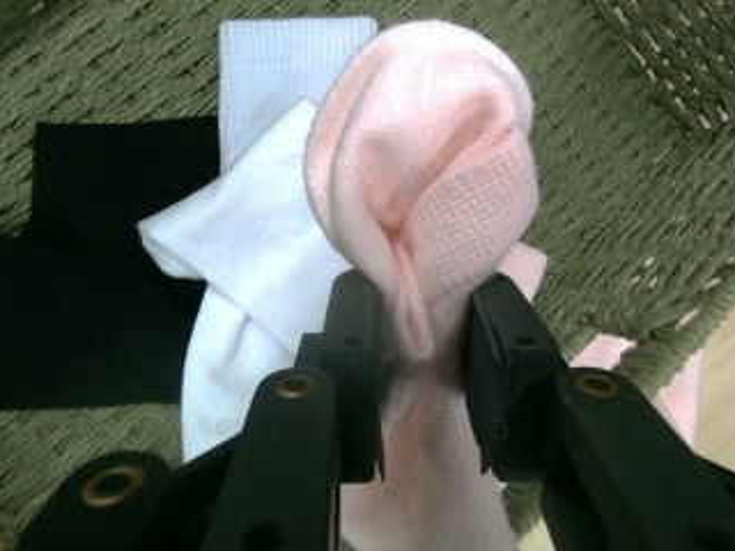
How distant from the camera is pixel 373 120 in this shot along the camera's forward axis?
3.10 inches

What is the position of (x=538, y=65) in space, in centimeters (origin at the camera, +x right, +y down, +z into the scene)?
(8.9, -10.9, 25.7)

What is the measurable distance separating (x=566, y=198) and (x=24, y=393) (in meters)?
0.267

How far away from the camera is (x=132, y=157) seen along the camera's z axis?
21.3cm

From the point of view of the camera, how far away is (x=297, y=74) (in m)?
0.218

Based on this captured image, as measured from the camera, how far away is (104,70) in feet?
0.709

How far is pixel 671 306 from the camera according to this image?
15.9 centimetres

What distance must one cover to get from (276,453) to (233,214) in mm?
154

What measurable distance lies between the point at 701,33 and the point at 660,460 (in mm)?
250

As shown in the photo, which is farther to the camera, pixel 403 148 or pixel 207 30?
pixel 207 30

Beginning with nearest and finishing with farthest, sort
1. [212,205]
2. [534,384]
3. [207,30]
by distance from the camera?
[534,384], [212,205], [207,30]

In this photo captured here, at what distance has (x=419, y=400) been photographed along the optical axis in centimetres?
9.3

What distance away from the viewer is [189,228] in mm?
196

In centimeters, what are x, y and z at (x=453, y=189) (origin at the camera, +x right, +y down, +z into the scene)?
(1.4, -1.4, 7.9)

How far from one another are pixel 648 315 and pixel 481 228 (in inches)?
4.44

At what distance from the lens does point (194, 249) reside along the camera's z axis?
19.7cm

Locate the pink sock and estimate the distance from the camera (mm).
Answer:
[426, 173], 81 mm

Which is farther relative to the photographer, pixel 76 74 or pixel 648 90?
pixel 648 90
